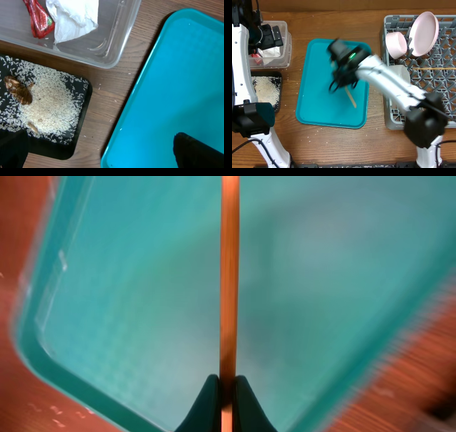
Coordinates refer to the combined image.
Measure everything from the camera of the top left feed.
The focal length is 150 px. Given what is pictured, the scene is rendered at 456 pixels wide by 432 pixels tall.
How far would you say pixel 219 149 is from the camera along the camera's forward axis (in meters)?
0.391

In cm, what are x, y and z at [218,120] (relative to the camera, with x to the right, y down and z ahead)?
(25.1, 8.7, 37.3)

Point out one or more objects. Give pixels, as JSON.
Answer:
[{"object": "clear tub", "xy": [116, 42]}]

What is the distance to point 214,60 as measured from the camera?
0.341 metres

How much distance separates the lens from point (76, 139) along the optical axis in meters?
0.341

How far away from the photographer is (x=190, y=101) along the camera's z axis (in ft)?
1.166

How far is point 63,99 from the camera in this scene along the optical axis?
0.324 metres

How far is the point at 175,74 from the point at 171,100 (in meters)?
0.060

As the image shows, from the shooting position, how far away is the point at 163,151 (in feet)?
1.238

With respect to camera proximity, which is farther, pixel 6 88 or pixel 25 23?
pixel 6 88

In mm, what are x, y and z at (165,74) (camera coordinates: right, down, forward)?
(115, -20, 337)

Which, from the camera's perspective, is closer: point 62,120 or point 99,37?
point 99,37

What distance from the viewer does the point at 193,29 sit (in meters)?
0.322

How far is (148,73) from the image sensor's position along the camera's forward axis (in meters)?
0.332

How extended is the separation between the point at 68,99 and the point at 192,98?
28.0cm

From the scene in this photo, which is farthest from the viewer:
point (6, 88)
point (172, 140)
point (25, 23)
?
point (172, 140)

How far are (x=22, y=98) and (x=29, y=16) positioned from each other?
6.37 inches

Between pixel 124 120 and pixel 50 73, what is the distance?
0.634 ft
